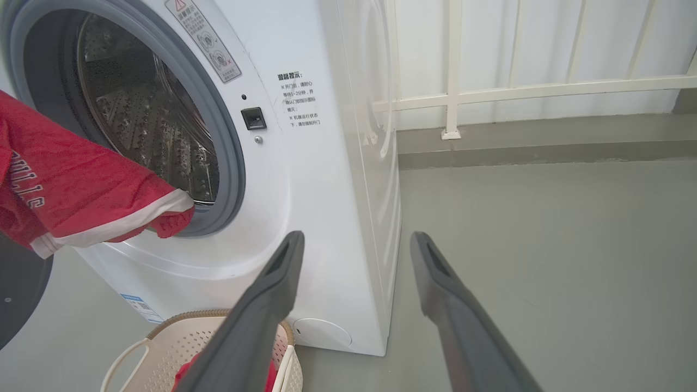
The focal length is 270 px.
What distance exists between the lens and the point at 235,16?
0.199 meters

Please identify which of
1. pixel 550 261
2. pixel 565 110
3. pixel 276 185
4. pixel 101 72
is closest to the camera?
pixel 276 185

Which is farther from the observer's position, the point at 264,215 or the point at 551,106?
the point at 551,106

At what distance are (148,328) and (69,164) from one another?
519 mm

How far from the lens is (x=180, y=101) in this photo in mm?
612

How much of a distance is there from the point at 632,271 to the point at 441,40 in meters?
0.747

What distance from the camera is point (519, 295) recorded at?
507 mm

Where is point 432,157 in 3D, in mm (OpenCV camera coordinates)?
(278, -125, 896)

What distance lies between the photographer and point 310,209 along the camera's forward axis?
28.7 centimetres

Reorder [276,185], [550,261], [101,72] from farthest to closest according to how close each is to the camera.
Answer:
[550,261] → [101,72] → [276,185]

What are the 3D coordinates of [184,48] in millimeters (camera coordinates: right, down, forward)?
(-151, -134, 238)

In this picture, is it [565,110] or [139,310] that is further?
[565,110]

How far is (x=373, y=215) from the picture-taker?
346 millimetres

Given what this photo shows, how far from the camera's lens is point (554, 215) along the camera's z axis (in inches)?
26.33

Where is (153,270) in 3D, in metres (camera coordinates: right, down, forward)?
(-0.335, 0.130, 0.446)

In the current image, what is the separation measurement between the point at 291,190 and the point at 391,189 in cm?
26.8

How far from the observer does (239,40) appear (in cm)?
21.0

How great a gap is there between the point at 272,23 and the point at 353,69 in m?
0.086

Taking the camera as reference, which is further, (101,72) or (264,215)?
(101,72)

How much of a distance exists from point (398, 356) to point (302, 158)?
1.292ft

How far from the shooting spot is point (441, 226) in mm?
698

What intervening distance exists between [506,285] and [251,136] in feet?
1.796

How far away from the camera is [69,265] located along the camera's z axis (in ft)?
2.730
